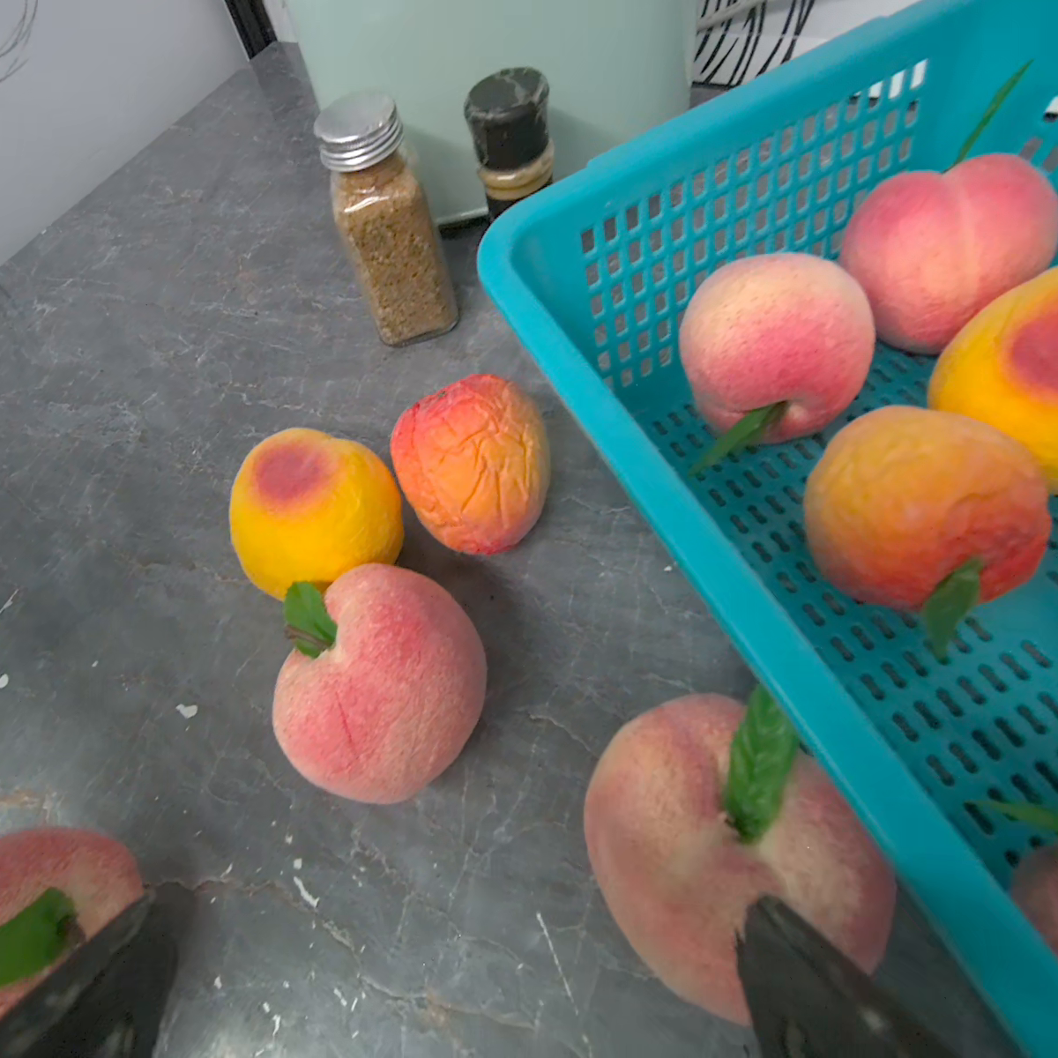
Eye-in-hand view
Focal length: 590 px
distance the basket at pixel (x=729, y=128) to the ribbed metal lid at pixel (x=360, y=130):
16.2 centimeters.
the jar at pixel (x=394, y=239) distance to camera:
31.1 centimeters.
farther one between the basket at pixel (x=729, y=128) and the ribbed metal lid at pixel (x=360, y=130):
The ribbed metal lid.
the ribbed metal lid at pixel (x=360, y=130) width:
4.0 centimeters.
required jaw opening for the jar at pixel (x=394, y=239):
4.8 centimeters.
